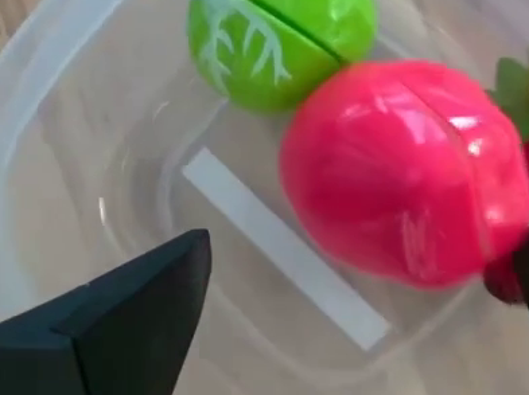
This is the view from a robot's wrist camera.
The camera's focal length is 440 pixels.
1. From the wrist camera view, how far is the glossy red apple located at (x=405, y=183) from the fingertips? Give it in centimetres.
roughly 3.3cm
